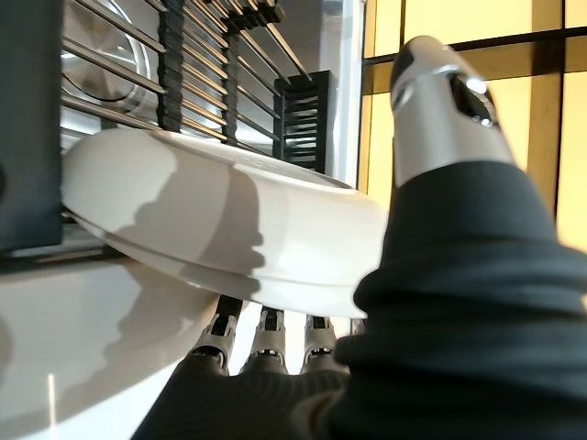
[request] Given the spot at (473, 100) and the spot at (287, 27), return the one closer to the camera.
A: the spot at (287, 27) B: the spot at (473, 100)
[reply] B
[request] Any idea how far the spot at (287, 27) is from the spot at (473, 100)?
A: 475 millimetres B: 229 millimetres
[reply] A
[request] What is the distance between the camera and the spot at (508, 196)?
A: 58 millimetres B: 183 millimetres C: 103 millimetres
[reply] A
